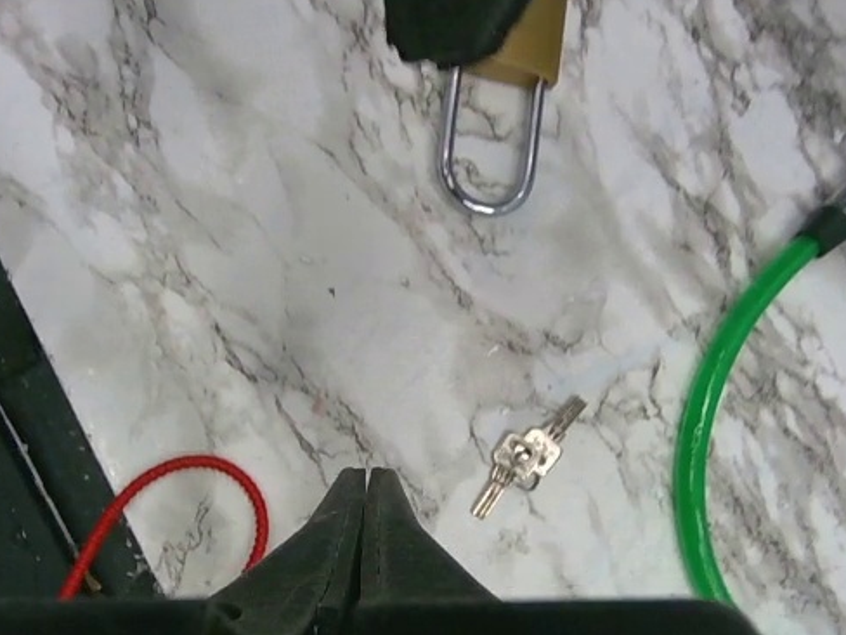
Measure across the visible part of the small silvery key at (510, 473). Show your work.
Actual span ≈ 7.3 cm
Edges: (474, 516), (576, 395)
Apparent span = √((576 − 474)² + (516 − 395)²) = 158 px
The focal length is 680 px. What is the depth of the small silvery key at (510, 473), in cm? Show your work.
Distance from the camera = focal length × actual span ÷ apparent span = 680 × 7.3 ÷ 158 = 31.4 cm
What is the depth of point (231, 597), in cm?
8.2
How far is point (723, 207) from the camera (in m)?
0.339
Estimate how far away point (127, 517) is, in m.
0.277
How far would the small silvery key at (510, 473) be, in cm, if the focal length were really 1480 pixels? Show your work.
Distance from the camera = focal length × actual span ÷ apparent span = 1480 × 7.3 ÷ 158 = 68.4 cm
